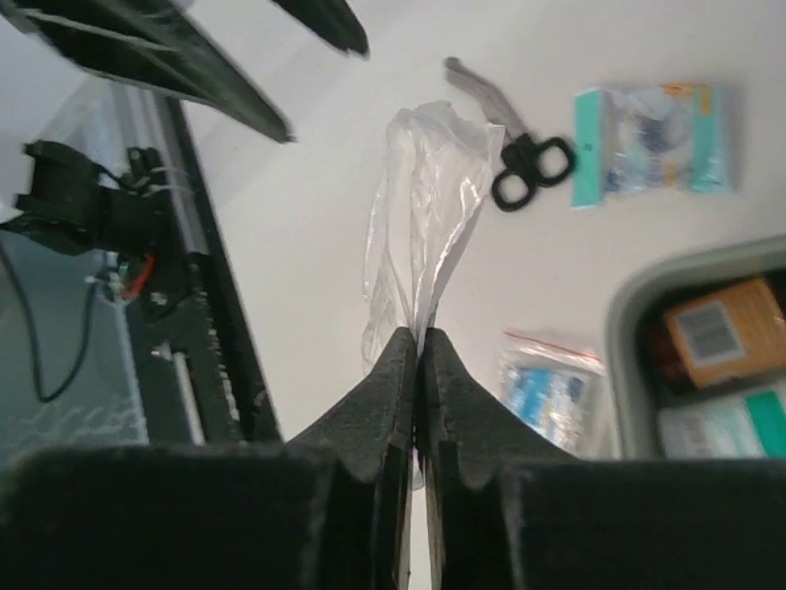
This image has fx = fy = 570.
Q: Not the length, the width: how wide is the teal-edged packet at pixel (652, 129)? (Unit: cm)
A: Approximately 6 centimetres
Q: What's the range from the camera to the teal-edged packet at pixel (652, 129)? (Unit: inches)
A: Approximately 13 inches
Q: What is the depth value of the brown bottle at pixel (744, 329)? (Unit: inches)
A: Approximately 10 inches
